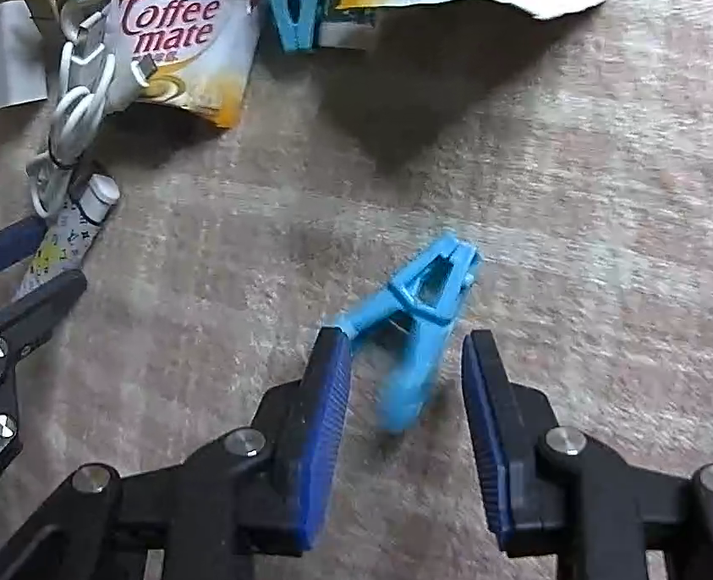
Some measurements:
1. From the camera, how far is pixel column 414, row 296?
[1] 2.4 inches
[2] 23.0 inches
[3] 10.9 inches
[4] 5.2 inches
4
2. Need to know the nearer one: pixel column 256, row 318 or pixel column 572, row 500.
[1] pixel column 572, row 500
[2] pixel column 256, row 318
1
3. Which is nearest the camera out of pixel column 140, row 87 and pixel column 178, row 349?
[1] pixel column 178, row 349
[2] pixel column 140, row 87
2
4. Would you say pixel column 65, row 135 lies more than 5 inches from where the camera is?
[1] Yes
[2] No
1
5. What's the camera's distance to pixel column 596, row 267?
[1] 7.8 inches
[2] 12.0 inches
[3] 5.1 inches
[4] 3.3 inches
3
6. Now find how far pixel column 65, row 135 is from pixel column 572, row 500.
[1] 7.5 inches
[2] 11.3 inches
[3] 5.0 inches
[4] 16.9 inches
1
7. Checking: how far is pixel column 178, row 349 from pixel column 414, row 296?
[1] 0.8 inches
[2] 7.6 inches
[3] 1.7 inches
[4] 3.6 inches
4
